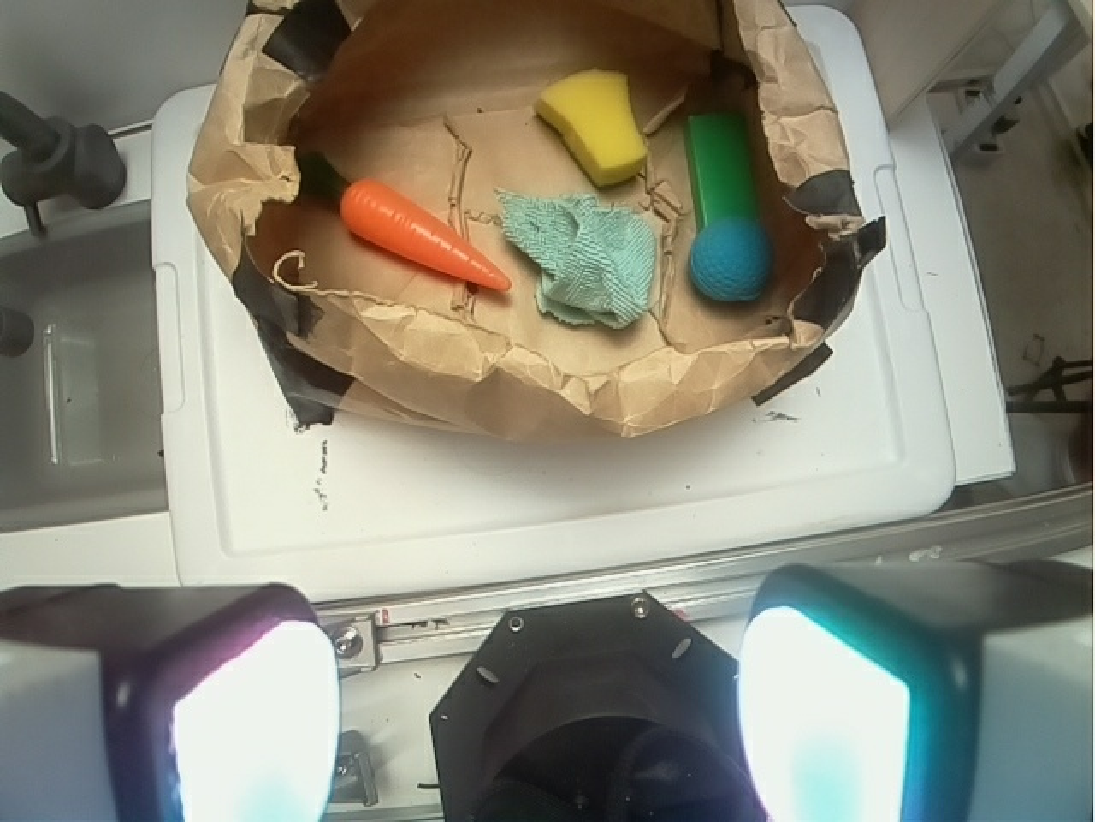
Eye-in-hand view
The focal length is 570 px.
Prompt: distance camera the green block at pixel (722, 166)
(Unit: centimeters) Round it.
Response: It's 28 cm away.

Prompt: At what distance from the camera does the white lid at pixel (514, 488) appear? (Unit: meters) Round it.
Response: Maybe 0.29 m.

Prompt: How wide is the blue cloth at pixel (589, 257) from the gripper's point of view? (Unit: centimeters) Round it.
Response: Somewhere near 6 cm.

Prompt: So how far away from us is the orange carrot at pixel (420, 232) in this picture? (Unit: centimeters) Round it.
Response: Close to 28 cm.

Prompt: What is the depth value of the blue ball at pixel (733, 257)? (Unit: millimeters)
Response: I'd estimate 264 mm.

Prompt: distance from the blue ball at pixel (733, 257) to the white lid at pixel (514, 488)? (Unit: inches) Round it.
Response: ~6 in

